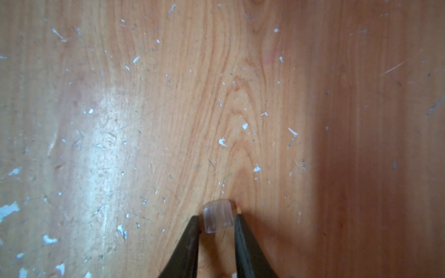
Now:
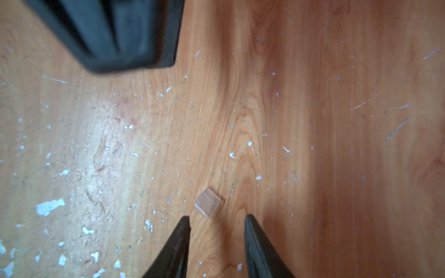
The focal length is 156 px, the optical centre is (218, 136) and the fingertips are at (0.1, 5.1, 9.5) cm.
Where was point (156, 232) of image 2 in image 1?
[131, 239]
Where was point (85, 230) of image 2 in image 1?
[46, 239]
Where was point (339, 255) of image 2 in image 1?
[359, 259]
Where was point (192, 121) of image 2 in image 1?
[168, 100]
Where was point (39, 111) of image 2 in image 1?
out of view
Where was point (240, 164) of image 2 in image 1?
[233, 153]
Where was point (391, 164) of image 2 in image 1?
[433, 145]
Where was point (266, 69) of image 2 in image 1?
[266, 25]
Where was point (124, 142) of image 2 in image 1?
[84, 131]
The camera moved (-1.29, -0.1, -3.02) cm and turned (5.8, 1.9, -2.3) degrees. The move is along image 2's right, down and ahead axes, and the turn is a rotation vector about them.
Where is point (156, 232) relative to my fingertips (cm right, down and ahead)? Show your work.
Match in image 1: (131, 239)
Lens distortion: small
Without the rotation = (131, 239) rotated by (-5.8, -1.9, 2.3) degrees = (112, 262)
Shift in x = 112 - 156 = -44 px
Pixels from centre = 112 - 218 = -106 px
Depth = (focal length · move right - pixels from centre · move ahead) / shift = (156 · (-1.29) - (-106) · (-3.02)) / (-44) = (-201.24 - 320.12) / (-44) = -521.36 / (-44) = 11.8 cm
Right of the camera ≈ -4.7 cm
Down from the camera ≈ 6.8 cm
From the fingertips = (right, down, depth) - fingertips = (-4.7, 6.8, 11.8) - (0.1, 5.1, 9.5) = (-4.8, 1.7, 2.3) cm
Between the fingers? no
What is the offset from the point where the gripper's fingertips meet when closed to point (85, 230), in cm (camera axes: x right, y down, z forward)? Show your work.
Match in image 1: (46, 239)
Lens distortion: small
Without the rotation = (46, 239) rotated by (-5.8, -1.9, 2.3) degrees = (15, 260)
Shift in x = 15 - 85 = -70 px
Pixels from centre = 15 - 218 = -203 px
Depth = (focal length · move right - pixels from centre · move ahead) / shift = (156 · (-1.29) - (-203) · (-3.02)) / (-70) = (-201.24 - 613.06) / (-70) = -814.3 / (-70) = 11.6 cm
Right of the camera ≈ -9.9 cm
Down from the camera ≈ 6.5 cm
From the fingertips = (right, down, depth) - fingertips = (-9.9, 6.5, 11.6) - (0.1, 5.1, 9.5) = (-10.0, 1.4, 2.1) cm
Between the fingers? no
